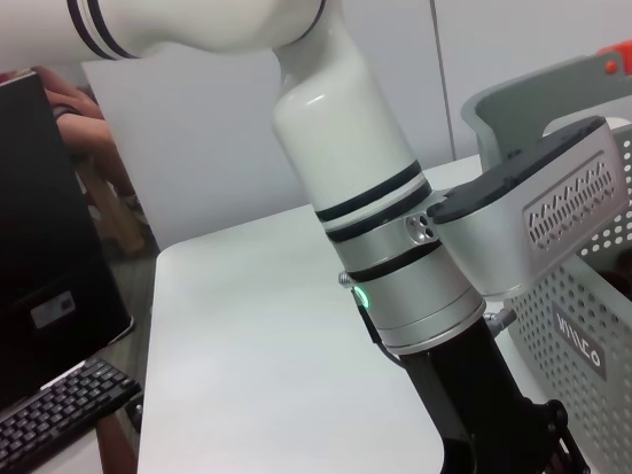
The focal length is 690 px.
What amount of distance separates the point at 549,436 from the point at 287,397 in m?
0.255

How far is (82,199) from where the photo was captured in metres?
0.809

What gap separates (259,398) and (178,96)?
0.389m

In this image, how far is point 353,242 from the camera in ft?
1.082

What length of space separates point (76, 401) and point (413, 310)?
73.5 cm

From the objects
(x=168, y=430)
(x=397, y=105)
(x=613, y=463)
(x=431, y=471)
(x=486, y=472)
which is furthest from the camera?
(x=397, y=105)

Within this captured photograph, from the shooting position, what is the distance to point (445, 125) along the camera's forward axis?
2.828ft

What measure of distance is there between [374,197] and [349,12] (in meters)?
0.519

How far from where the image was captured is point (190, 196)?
33.76 inches

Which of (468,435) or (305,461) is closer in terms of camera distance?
(468,435)

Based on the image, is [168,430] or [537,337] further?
[168,430]

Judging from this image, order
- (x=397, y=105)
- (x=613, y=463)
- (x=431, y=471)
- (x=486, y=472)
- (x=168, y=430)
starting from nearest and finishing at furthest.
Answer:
1. (x=486, y=472)
2. (x=613, y=463)
3. (x=431, y=471)
4. (x=168, y=430)
5. (x=397, y=105)

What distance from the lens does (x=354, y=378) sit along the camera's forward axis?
556 mm

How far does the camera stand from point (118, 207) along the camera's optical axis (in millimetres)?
2551

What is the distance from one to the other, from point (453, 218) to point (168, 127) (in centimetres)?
58.9

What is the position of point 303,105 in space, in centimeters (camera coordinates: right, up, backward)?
(-0.6, 6.0, -32.0)

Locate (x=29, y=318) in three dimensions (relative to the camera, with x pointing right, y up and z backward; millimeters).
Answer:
(-335, -96, -828)

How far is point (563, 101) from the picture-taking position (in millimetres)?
506

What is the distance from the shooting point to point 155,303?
2.424 ft

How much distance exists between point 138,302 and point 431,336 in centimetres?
204.0

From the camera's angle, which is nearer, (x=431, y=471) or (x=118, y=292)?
(x=431, y=471)

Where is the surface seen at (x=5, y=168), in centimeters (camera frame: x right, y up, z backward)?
(-32.2, 7.1, -74.0)

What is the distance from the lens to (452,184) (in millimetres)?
800
